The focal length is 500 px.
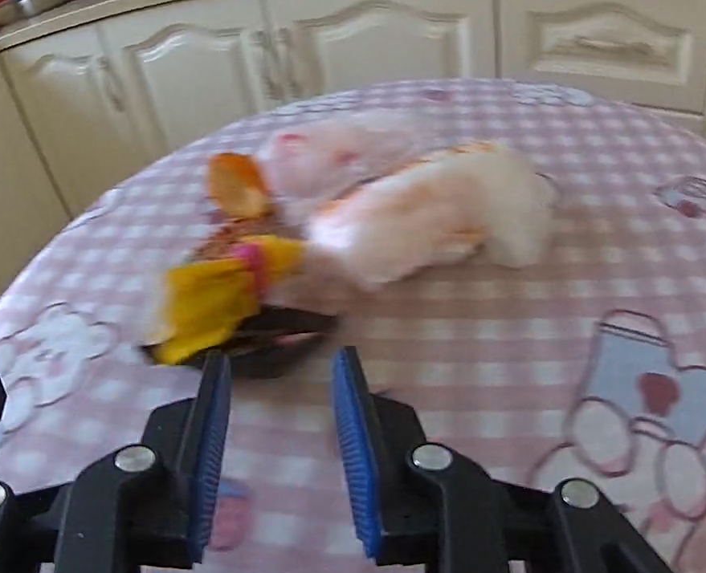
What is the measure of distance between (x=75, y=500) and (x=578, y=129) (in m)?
0.371

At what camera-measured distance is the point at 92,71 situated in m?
0.942

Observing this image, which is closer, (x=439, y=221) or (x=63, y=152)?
(x=439, y=221)

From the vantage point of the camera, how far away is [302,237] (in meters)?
0.269

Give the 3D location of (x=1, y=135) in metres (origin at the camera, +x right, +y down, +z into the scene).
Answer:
(-0.927, -0.392, 1.027)

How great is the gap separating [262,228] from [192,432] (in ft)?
0.636

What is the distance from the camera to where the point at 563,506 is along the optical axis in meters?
0.073

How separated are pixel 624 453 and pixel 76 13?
117.1 cm

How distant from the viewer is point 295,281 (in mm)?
224

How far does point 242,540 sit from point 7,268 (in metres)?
1.338

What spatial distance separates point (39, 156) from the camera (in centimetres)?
117.8

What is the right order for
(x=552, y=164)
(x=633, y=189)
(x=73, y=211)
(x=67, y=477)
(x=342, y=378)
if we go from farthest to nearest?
(x=73, y=211), (x=552, y=164), (x=633, y=189), (x=67, y=477), (x=342, y=378)

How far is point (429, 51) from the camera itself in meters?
0.767

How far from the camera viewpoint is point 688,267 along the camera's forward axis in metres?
0.220

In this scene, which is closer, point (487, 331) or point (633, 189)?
point (487, 331)

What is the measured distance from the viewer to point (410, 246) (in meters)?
0.218

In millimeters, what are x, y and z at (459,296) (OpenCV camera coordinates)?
(50, 5, 231)

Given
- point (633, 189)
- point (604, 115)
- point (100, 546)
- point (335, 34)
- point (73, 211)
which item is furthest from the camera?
point (73, 211)

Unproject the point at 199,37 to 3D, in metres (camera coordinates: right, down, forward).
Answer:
(-0.287, -0.483, 0.838)

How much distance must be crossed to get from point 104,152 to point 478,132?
1090 millimetres

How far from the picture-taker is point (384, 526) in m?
0.072

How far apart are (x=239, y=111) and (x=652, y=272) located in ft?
2.918

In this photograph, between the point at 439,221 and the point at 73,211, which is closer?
the point at 439,221
